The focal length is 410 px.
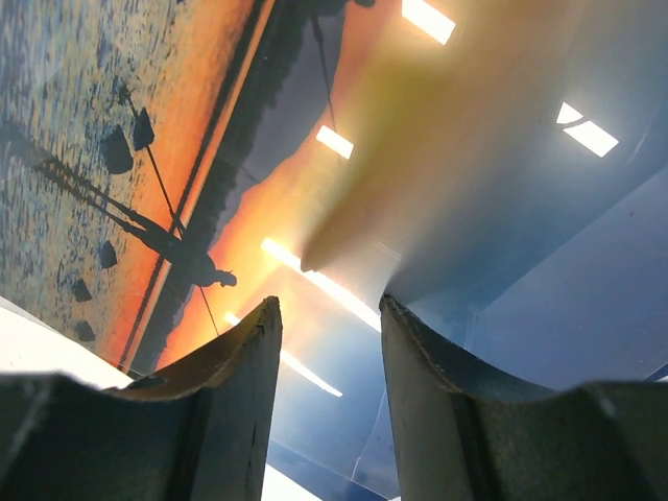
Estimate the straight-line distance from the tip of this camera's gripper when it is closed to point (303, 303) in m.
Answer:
0.020

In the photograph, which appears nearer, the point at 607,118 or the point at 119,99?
the point at 607,118

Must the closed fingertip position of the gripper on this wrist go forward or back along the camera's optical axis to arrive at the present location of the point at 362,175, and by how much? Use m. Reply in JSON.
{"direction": "back", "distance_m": 0.023}

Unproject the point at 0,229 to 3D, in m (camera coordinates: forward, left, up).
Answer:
(0.203, 0.169, 0.014)

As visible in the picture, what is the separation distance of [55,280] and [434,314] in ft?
0.646

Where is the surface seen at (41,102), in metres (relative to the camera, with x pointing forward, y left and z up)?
(0.150, 0.109, 0.057)

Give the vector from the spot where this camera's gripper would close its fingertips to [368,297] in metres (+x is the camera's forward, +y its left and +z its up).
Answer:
(0.004, -0.014, 0.002)

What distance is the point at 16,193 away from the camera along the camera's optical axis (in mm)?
184

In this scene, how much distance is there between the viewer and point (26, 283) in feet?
0.740

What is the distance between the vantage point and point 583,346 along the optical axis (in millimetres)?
136

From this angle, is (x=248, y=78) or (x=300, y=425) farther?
(x=300, y=425)

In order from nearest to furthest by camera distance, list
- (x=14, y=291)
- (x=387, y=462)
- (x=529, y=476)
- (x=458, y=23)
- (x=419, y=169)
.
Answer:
(x=529, y=476) < (x=458, y=23) < (x=419, y=169) < (x=387, y=462) < (x=14, y=291)

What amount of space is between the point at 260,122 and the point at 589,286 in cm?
11.3

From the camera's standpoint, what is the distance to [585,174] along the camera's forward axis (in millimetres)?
107

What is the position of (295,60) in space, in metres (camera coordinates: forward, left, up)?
(0.113, 0.011, 0.055)

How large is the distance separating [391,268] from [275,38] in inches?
3.16

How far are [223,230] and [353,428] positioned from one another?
0.396 feet

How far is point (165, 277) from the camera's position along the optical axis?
0.184 meters

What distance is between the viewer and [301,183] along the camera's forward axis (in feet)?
0.442

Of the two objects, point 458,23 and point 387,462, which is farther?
point 387,462

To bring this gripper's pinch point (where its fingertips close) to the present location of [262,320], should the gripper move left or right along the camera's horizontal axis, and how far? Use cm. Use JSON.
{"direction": "left", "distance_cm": 1.9}

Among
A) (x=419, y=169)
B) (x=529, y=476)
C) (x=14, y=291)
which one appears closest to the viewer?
(x=529, y=476)

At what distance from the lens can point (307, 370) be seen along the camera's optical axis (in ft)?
0.623

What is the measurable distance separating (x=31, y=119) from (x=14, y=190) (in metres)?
0.046

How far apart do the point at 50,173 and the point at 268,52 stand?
0.118 meters

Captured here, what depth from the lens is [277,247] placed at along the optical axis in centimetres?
15.3

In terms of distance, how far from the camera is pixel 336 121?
0.119m
